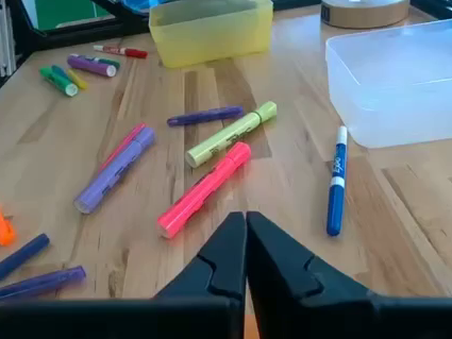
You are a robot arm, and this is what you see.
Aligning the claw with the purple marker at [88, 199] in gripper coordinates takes 4.9 inches to the left and 3.1 inches down.
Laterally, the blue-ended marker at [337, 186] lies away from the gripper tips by 3.5 inches to the right.
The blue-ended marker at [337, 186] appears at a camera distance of 11.0 inches.
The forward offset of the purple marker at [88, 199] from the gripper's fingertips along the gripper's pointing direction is 7.0 inches.
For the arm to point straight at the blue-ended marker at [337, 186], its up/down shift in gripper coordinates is 2.3 inches down.
